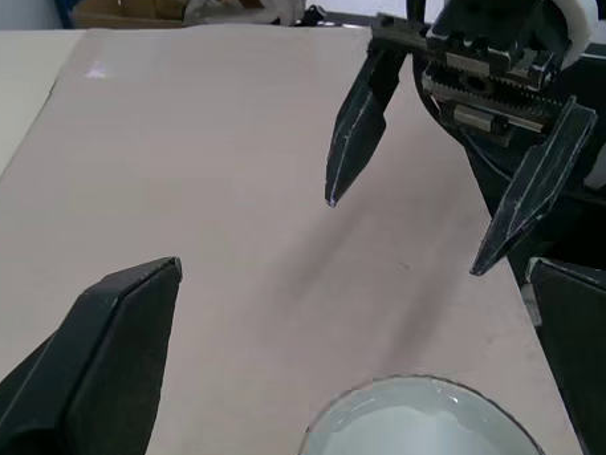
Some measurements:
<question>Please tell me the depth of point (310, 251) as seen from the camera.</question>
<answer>368 mm</answer>
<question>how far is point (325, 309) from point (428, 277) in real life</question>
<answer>75 mm</answer>
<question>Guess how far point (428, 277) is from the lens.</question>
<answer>351 mm</answer>
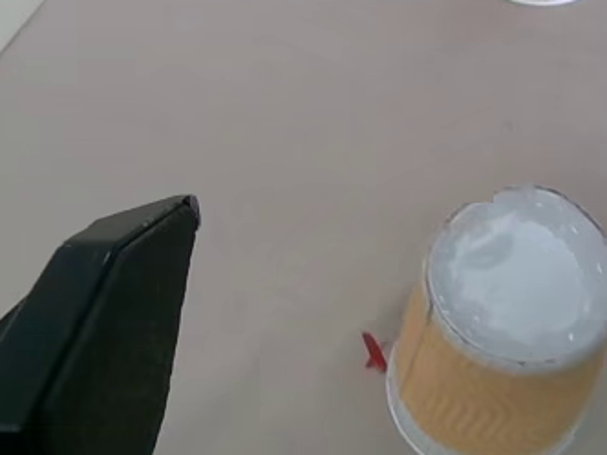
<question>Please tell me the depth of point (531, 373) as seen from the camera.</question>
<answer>174 mm</answer>
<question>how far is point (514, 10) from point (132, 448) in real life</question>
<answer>322 mm</answer>
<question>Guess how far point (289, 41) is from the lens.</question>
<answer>350 mm</answer>
